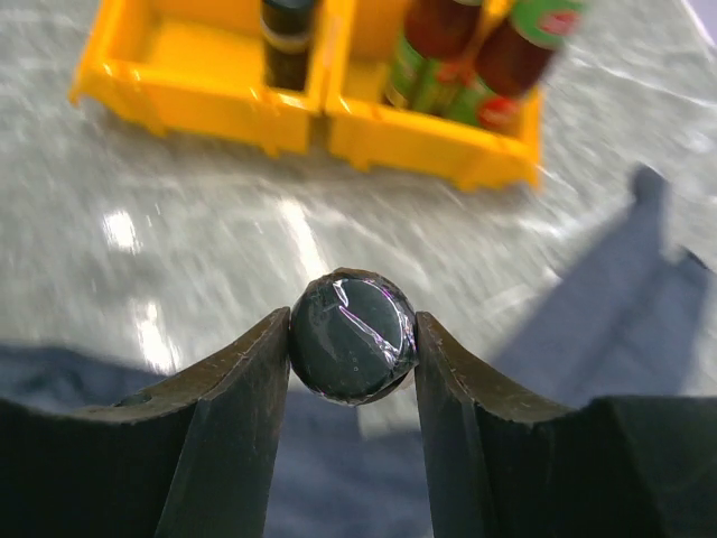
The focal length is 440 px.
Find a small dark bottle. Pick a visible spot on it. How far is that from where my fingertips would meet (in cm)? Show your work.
Where the fingertips would meet: pixel (350, 321), depth ≈ 14.9 cm
Small dark bottle: pixel (287, 19), depth ≈ 27.3 cm
Forward = object depth − fingertip depth = 27.3 − 14.9 = 12.4 cm
Right of the fingertips ≈ -4.4 cm
Down from the fingertips ≈ -17.3 cm
Straight-line distance = √(forward² + right² + down²) = √(12.4² + (-4.4)² + (-17.3)²) = 21.7 cm
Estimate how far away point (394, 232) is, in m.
0.355
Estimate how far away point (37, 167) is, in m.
0.325
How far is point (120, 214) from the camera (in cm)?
32.6
